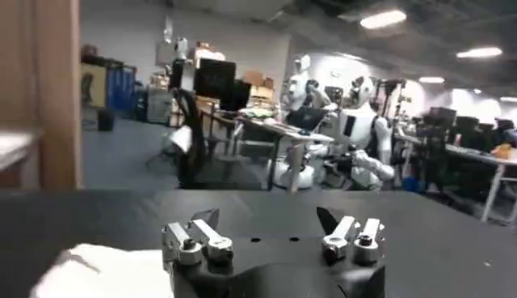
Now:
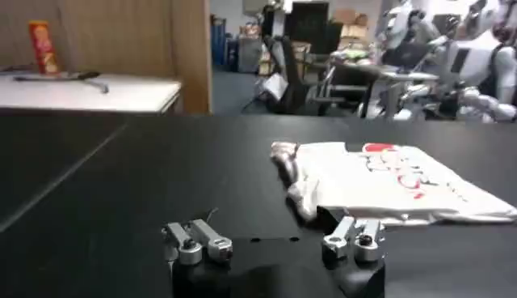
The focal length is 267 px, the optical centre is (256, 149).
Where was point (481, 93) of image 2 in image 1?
[368, 156]
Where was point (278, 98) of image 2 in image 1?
[185, 153]
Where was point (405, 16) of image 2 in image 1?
[303, 84]
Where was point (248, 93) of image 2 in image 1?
[154, 145]
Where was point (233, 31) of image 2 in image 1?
[143, 80]
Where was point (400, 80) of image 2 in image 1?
[302, 140]
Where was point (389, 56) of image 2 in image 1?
[292, 117]
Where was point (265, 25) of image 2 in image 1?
[173, 78]
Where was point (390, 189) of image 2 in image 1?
out of view
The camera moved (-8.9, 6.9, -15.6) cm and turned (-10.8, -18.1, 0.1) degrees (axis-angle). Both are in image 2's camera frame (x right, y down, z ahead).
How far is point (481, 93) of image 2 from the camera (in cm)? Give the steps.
Match in image 1: (368, 156)
Lens distortion: small
With the camera's turn undone = (368, 156) rotated by (10.8, 18.1, -0.1) degrees = (490, 100)
Parallax in x = 490 - 481 = 9 px, too small to triangulate
Depth by eye ≈ 178.2 cm
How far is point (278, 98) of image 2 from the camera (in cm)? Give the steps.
Match in image 1: (185, 153)
Lens distortion: small
With the camera's turn undone = (185, 153) rotated by (10.8, 18.1, -0.1) degrees = (271, 103)
Parallax in x = 271 - 278 = -7 px, too small to triangulate
Depth by eye ≈ 355.1 cm
